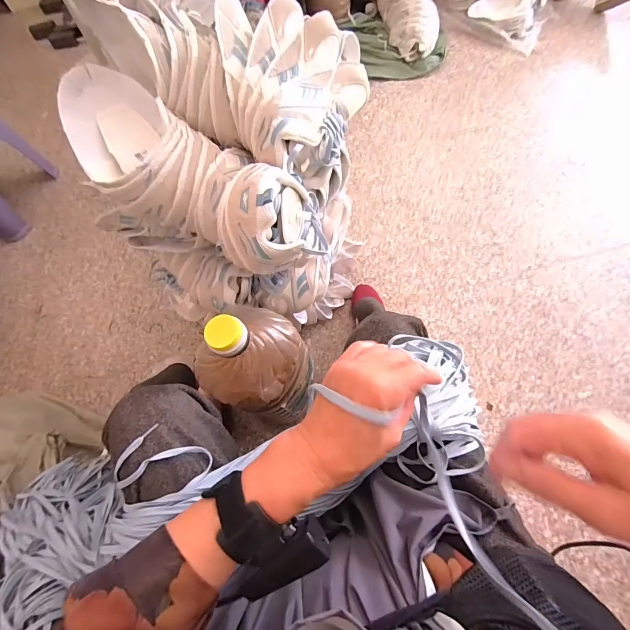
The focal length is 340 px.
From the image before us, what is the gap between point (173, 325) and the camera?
0.961 metres

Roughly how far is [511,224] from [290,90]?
2.758 feet

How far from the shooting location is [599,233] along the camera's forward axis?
999 mm

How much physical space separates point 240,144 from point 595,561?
41.16 inches

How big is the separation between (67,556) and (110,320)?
66.4 cm

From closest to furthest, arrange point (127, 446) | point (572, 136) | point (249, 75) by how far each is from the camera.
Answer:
point (127, 446) < point (249, 75) < point (572, 136)

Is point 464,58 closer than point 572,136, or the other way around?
point 572,136

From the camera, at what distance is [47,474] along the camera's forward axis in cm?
60.3

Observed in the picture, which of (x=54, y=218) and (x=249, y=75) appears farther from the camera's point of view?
(x=54, y=218)

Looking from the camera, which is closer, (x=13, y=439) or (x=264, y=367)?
(x=264, y=367)

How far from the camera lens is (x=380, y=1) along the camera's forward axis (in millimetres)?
1467

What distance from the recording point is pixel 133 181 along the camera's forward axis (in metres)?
0.500

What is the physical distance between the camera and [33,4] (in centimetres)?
160.1

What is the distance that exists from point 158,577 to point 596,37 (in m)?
2.259

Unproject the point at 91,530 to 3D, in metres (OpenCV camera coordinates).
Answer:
(-0.305, 0.294, 0.466)

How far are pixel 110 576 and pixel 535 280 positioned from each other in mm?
1084

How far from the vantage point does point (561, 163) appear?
1.131 meters

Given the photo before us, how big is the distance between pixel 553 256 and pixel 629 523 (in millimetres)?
995

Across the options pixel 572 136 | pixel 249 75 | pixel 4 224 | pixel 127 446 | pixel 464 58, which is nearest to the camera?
pixel 127 446

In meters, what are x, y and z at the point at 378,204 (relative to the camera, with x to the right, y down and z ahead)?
(0.207, -0.359, 1.111)

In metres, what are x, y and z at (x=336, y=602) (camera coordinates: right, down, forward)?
(0.018, 0.248, 0.296)

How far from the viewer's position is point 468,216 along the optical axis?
1070 mm

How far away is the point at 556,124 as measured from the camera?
1216 mm
